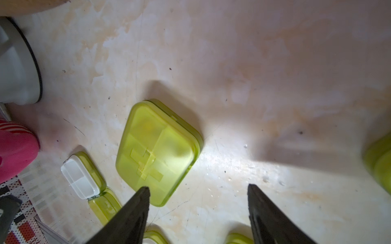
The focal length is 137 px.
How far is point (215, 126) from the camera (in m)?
0.116
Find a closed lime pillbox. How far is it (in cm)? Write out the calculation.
Location: (156, 149)
Opposite edges: (123, 130), (186, 174)
Size in the image = sqrt((186 - 123)^2 + (174 - 130)^2) = 77 px
Actual size ≈ 6.9 cm
Depth = focal length * actual size / size in the image = 137 * 6.9 / 77 = 12.3 cm
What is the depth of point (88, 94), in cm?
16.8
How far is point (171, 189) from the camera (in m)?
0.132
